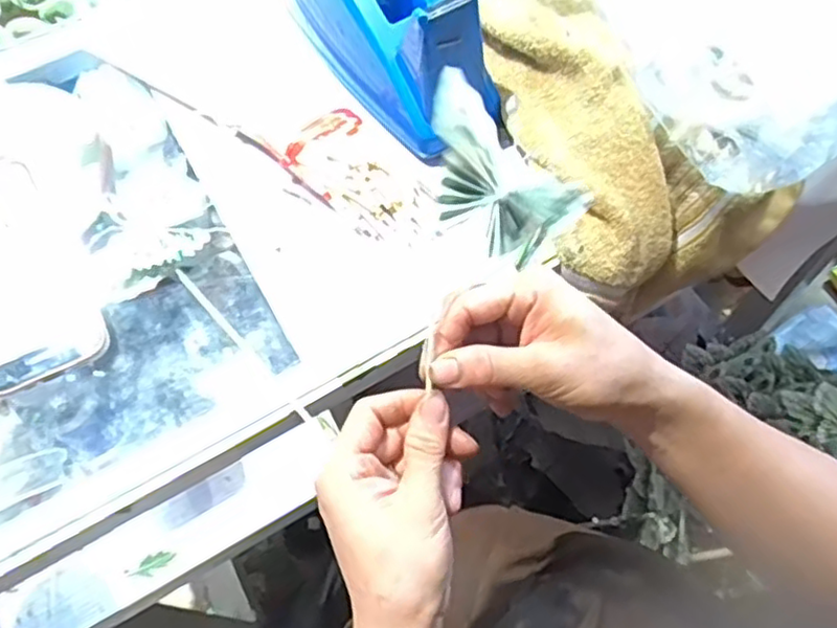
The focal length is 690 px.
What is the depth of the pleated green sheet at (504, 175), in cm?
34.2
